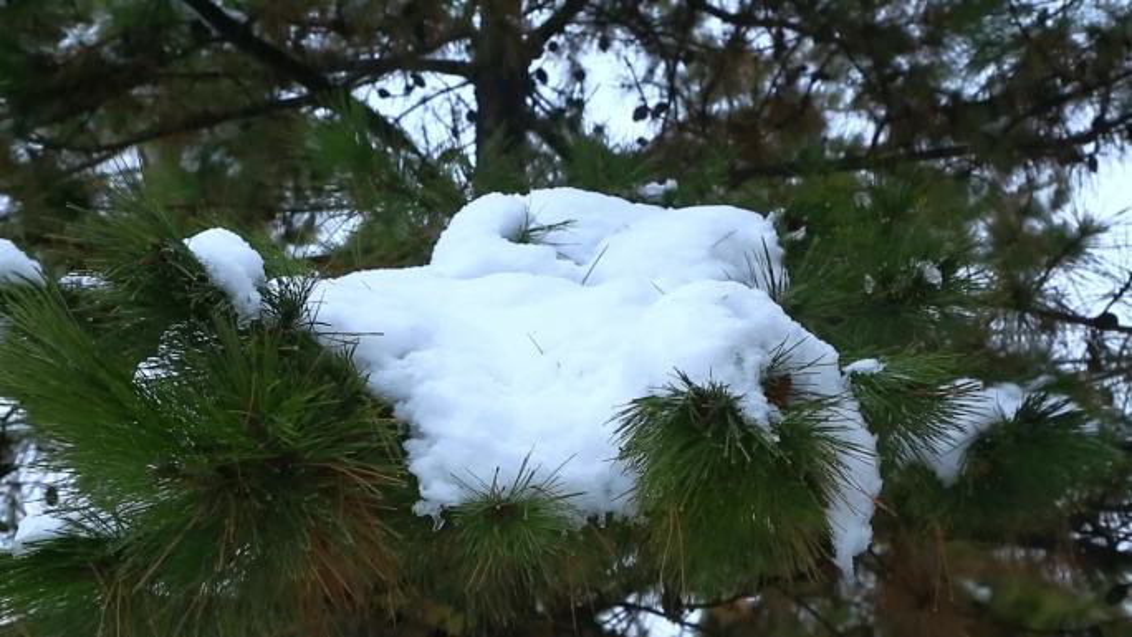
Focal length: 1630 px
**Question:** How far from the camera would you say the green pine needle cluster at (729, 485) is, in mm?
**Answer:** It's 1266 mm away.

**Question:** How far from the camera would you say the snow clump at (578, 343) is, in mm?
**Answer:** It's 1439 mm away.

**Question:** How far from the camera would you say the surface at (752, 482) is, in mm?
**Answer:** It's 1258 mm away.

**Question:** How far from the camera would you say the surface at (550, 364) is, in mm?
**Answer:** It's 1418 mm away.

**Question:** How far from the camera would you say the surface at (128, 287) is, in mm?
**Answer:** It's 1316 mm away.

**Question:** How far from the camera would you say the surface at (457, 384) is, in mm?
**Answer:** It's 1389 mm away.

